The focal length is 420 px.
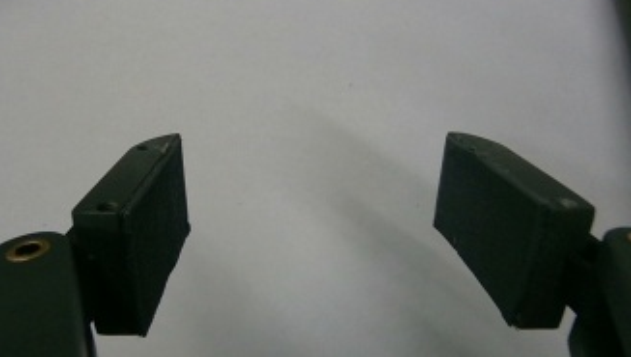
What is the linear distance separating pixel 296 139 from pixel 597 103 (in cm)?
10.7

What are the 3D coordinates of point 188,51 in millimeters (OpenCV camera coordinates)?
(-64, -64, 206)

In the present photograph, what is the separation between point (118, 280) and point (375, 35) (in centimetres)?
15.0

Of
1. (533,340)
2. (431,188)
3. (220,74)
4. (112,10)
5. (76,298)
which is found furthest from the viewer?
(112,10)

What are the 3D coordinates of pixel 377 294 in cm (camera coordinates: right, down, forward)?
(2.0, 3.8, 14.2)

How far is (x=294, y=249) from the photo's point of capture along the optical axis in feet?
0.506

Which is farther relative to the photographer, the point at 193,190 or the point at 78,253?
the point at 193,190

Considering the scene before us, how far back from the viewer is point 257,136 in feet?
0.581

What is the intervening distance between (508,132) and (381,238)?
0.059 meters

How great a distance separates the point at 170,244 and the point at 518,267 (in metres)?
0.069

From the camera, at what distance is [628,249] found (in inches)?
2.81

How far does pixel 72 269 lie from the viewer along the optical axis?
6.4 cm

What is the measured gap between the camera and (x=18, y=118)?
21.8 cm

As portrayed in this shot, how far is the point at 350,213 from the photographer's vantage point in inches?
6.10

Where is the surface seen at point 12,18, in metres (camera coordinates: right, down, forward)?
(-0.198, -0.105, 0.256)

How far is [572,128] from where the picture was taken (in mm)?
149

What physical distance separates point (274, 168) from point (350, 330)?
0.221 feet

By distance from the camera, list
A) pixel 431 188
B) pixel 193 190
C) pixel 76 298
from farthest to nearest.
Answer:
1. pixel 193 190
2. pixel 431 188
3. pixel 76 298

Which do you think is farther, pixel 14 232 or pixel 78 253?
pixel 14 232

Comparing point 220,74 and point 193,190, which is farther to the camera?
point 220,74

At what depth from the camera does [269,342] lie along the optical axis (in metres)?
0.144

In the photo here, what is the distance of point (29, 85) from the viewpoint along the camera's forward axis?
0.226m

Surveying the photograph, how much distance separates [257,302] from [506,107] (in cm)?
11.4
